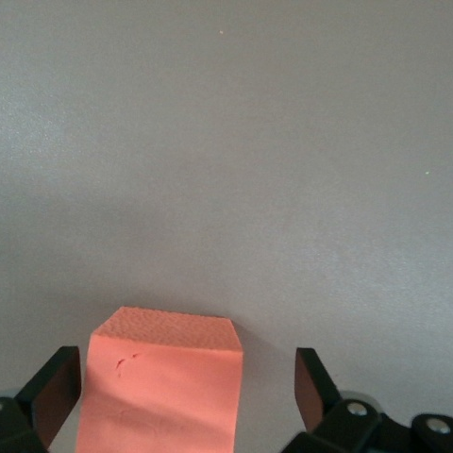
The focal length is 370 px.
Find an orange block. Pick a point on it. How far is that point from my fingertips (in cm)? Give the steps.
Where the fingertips would meet: pixel (187, 368), depth: about 16.4 cm
Orange block: pixel (162, 384), depth: about 12.9 cm
Forward = object depth - fingertip depth = 12.9 - 16.4 = -3.5 cm
Right of the fingertips: about -0.7 cm
Down from the fingertips: about -0.8 cm
Total distance = sqrt(forward^2 + right^2 + down^2) = sqrt((-3.5)^2 + (-0.7)^2 + (-0.8)^2) = 3.7 cm
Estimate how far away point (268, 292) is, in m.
0.195
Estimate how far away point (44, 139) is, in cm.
19.3
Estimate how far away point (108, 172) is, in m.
0.194
